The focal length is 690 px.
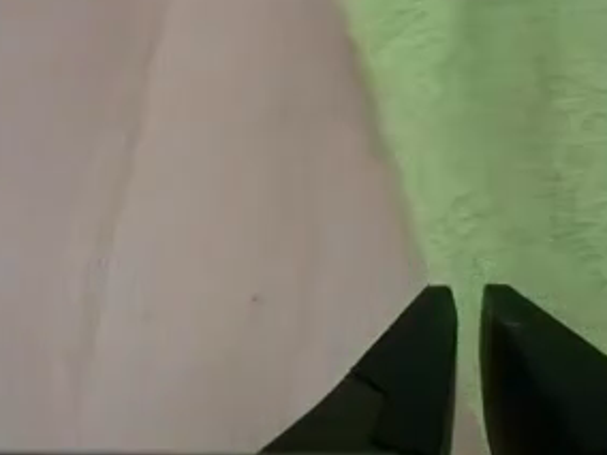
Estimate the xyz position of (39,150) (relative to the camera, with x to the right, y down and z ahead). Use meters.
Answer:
(-0.064, -0.019, 0.181)

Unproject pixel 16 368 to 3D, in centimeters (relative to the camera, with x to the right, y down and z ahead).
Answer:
(-6.4, 3.2, 16.7)

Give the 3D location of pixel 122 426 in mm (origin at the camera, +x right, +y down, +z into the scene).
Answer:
(-38, 43, 158)

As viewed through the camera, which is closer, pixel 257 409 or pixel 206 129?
pixel 257 409

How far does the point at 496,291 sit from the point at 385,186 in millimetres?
64

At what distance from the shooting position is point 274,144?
6.66 inches

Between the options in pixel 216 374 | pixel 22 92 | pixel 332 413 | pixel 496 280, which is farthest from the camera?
pixel 22 92

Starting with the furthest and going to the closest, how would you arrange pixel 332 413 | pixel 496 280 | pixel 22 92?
pixel 22 92
pixel 496 280
pixel 332 413

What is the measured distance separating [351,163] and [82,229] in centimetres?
6.6

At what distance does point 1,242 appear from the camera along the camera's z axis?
0.18m

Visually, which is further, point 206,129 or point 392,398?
point 206,129

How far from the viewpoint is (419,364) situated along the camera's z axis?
0.08 m

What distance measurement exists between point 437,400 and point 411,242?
0.291ft

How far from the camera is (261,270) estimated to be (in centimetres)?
16.1

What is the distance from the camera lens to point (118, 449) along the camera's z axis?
0.16m

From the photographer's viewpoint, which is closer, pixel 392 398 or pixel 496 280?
pixel 392 398

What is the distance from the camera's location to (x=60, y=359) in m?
0.17

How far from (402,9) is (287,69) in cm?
3.4

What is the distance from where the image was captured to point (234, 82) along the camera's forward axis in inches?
6.93

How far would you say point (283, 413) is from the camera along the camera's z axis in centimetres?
15.1

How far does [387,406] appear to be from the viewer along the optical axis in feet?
0.22

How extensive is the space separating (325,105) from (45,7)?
83 mm

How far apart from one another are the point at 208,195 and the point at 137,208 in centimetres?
1.7
